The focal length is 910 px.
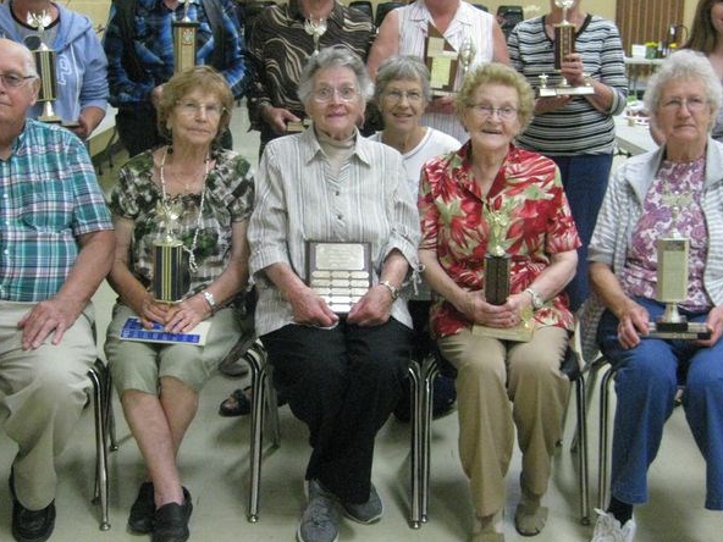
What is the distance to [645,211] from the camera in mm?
2469

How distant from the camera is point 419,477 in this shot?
2483mm

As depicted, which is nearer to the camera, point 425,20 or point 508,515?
point 508,515

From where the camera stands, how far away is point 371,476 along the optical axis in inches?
106

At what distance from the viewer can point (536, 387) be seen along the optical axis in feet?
7.56

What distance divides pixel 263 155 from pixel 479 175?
0.75 metres

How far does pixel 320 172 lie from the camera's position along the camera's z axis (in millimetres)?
2554

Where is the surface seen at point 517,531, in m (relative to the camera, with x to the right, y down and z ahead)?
(0.42, 0.70, 2.44)

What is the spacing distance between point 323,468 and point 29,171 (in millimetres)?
1119

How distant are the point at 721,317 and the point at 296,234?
1.14 meters

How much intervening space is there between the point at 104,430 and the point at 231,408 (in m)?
0.72

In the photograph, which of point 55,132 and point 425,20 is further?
point 425,20

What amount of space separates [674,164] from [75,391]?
1698 millimetres

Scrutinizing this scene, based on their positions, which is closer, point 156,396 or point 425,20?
point 156,396

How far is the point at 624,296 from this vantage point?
7.93 feet

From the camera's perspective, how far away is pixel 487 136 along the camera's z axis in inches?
97.2

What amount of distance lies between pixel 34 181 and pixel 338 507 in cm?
121

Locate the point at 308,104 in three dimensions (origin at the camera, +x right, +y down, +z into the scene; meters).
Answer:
(-0.15, -0.49, 2.63)

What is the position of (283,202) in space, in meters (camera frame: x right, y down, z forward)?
(-0.22, -0.19, 2.55)

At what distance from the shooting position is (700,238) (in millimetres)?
2411

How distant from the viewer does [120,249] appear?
2.60m
